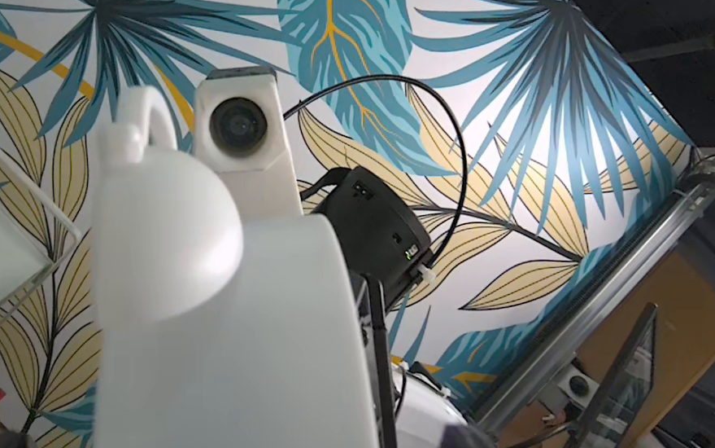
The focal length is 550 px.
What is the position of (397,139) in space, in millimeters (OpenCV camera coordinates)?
(49, -114, 794)

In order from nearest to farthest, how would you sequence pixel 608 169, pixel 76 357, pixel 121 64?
pixel 121 64
pixel 76 357
pixel 608 169

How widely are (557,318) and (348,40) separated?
0.479 m

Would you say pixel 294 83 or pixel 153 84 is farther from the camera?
pixel 294 83

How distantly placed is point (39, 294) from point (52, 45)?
329 millimetres

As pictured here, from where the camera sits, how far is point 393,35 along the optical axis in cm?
76.9

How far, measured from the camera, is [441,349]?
0.864m

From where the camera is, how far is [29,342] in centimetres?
71.7

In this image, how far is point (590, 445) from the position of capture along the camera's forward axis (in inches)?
30.60

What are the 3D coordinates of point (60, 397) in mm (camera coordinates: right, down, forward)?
(-422, 232, 741)

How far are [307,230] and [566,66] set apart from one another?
796 mm

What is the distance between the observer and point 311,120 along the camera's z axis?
76.1 centimetres

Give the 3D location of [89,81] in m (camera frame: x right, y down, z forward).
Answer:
(-0.369, -0.182, 0.679)

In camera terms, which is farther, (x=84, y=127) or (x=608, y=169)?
(x=608, y=169)

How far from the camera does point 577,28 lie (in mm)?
831

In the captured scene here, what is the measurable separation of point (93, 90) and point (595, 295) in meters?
0.753

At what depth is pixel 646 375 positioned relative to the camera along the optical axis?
84.1 centimetres

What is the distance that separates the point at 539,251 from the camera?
0.876 m

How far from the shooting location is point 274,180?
20.6 centimetres

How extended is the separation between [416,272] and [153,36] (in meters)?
0.552

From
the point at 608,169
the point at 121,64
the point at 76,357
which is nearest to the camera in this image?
the point at 121,64

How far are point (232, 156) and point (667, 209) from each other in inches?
33.07
